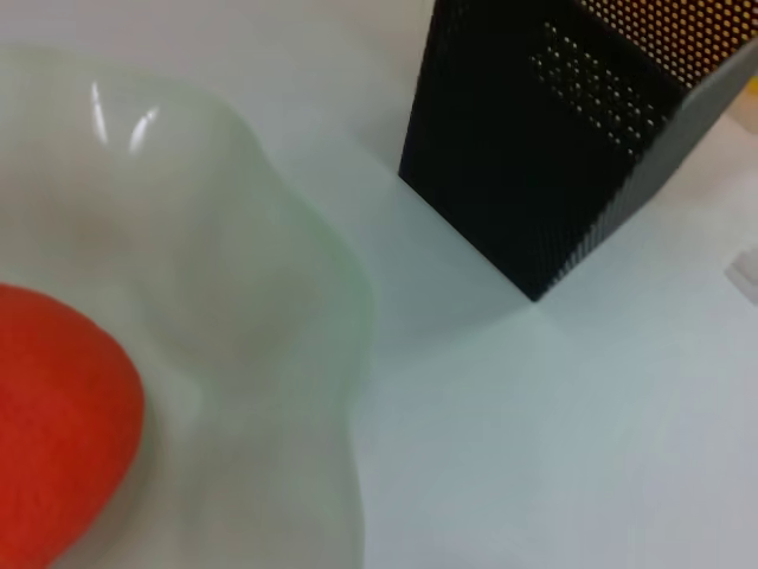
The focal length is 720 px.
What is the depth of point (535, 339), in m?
0.246
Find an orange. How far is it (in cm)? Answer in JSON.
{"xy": [55, 451], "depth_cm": 16.3}
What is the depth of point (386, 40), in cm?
29.7
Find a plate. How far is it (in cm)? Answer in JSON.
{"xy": [301, 357], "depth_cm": 23.0}
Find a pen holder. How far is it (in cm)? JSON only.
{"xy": [558, 141], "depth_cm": 19.4}
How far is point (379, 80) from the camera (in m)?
0.288
